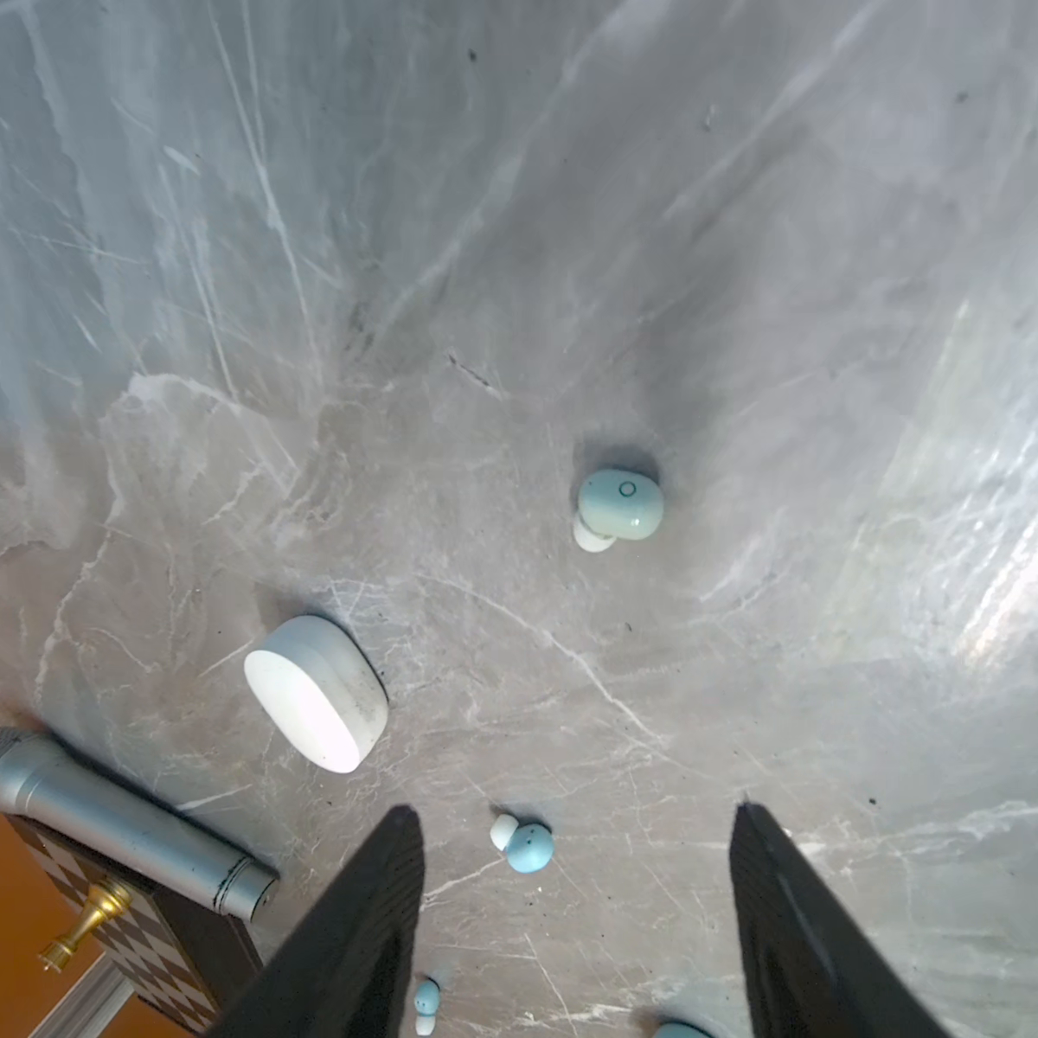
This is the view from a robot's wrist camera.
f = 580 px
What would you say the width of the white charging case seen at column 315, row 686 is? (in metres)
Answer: 0.055
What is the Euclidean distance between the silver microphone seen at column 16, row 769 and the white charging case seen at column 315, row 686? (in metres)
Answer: 0.346
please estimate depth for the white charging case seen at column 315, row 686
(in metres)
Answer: 0.208
